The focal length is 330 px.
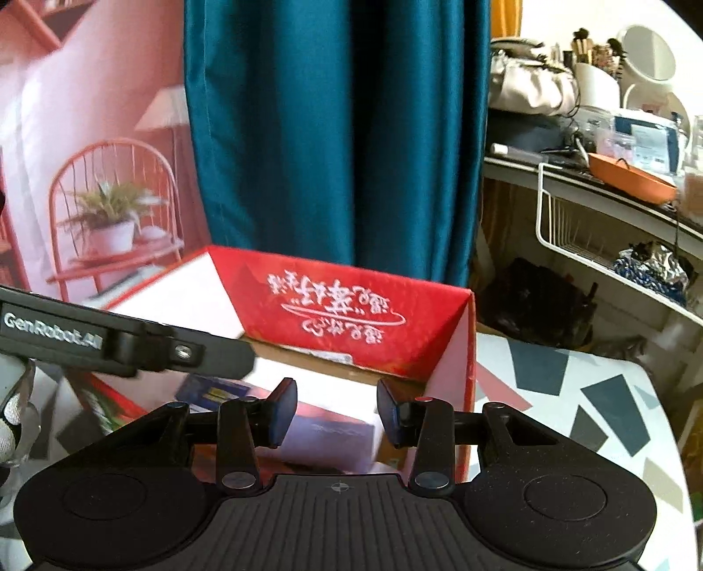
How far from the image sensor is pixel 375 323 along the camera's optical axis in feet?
1.082

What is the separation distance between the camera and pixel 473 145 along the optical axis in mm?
395

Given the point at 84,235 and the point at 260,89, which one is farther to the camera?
the point at 84,235

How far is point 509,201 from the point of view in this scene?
80.8cm

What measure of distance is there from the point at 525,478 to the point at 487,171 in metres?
0.528

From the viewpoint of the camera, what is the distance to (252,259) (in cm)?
35.3

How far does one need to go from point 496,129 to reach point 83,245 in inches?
41.51

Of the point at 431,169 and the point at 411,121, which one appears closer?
the point at 411,121

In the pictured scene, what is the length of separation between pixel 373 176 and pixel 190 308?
11.25 inches

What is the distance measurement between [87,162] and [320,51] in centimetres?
75.8

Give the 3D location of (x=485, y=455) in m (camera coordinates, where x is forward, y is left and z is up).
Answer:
(0.070, -0.037, -0.037)

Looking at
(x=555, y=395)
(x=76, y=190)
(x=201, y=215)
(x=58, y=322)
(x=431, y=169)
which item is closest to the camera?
(x=58, y=322)

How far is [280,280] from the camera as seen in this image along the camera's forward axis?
350 mm

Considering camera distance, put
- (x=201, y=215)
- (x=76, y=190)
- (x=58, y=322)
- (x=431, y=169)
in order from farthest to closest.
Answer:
(x=201, y=215)
(x=76, y=190)
(x=431, y=169)
(x=58, y=322)

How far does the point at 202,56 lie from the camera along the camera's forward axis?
32.4cm

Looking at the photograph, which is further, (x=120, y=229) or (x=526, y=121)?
(x=120, y=229)

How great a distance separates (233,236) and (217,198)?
7.5 cm

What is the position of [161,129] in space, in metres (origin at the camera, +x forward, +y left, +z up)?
(0.733, 0.497, 0.506)

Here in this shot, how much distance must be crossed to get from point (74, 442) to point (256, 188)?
1.377 feet

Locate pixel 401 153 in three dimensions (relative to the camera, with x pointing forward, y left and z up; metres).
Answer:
(0.381, -0.082, 0.196)

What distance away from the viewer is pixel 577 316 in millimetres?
663

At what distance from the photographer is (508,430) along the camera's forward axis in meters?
0.070

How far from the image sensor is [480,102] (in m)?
0.365
